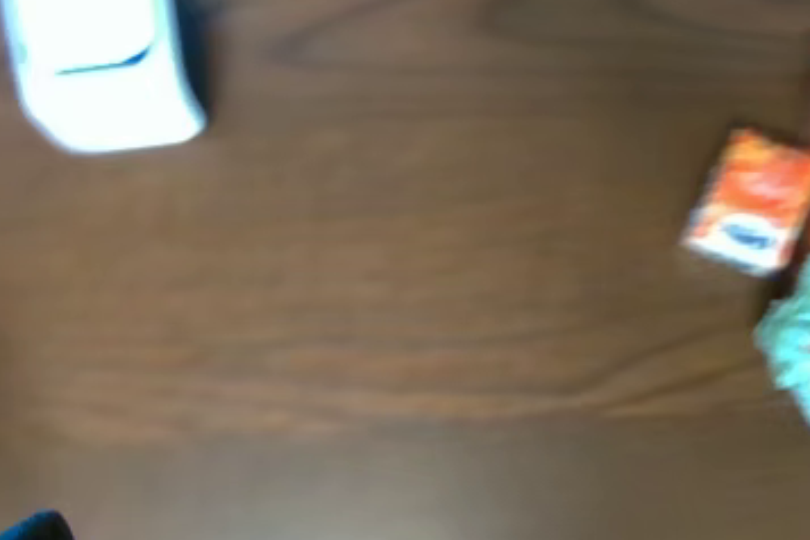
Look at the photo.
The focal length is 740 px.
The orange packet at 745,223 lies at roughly 41.9 cm from the camera.
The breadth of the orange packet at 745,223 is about 5.5 cm.
